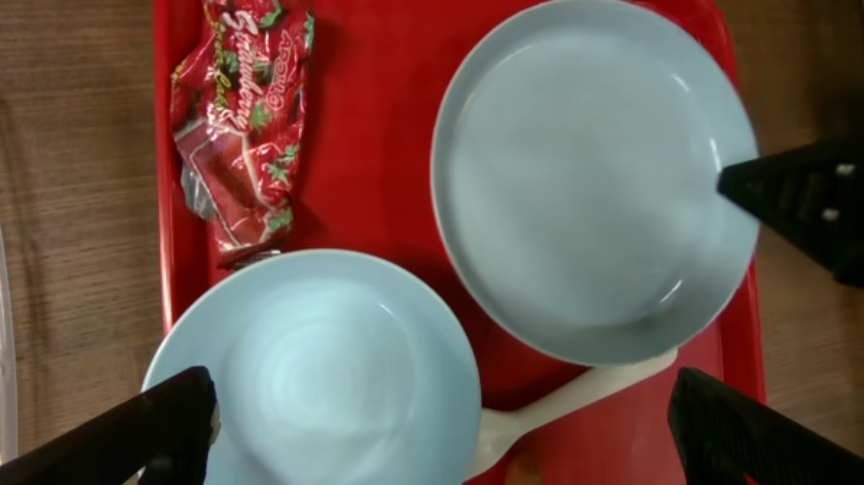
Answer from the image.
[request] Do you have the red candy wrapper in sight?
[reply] Yes
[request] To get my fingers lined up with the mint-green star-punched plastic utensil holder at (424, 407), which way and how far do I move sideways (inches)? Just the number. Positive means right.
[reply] Not in the image
